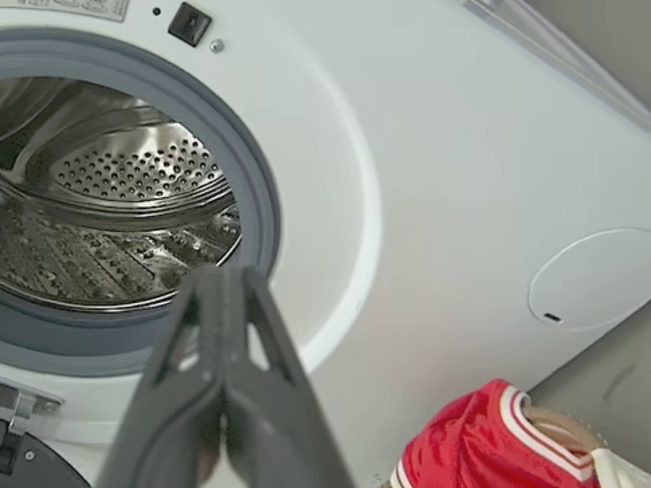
**What's the range from the camera to the spot at pixel (x=329, y=244) (centimetres)? No need to be exact. Reply in plain English.**
Looking through the camera, the spot at pixel (x=329, y=244) is about 54 cm away.

**What is the direct line distance between the spot at pixel (x=393, y=102) and the spot at pixel (x=367, y=35) (centimetres)? No need to be exact. Reply in plain English.**
Measured point to point, the spot at pixel (x=393, y=102) and the spot at pixel (x=367, y=35) are 5 cm apart.

**Judging by depth only, is the spot at pixel (x=51, y=27) nearer to the viewer than the spot at pixel (x=514, y=448)?**
yes

**Work out whether the spot at pixel (x=628, y=228) or the spot at pixel (x=337, y=10) is the more distant one. Reply in plain English.**
Comparing the spot at pixel (x=628, y=228) with the spot at pixel (x=337, y=10), the object at greater depth is the spot at pixel (x=628, y=228).

**What distance is there between the spot at pixel (x=337, y=10) and the spot at pixel (x=329, y=244) (centimetres)? No need to be exact. Reply in plain English.**
The direct distance between the spot at pixel (x=337, y=10) and the spot at pixel (x=329, y=244) works out to 19 cm.

**What distance is there between the spot at pixel (x=514, y=448) and the spot at pixel (x=51, y=27) (centimetres)? No need to be exact. Reply in plain English.**
The distance of the spot at pixel (x=514, y=448) from the spot at pixel (x=51, y=27) is about 43 cm.

**Give the depth of the spot at pixel (x=367, y=35) relative to the camera. Measure in centimetres. No need to be exact. Reply in plain English.**
Relative to the camera, the spot at pixel (x=367, y=35) sits at a depth of 42 cm.

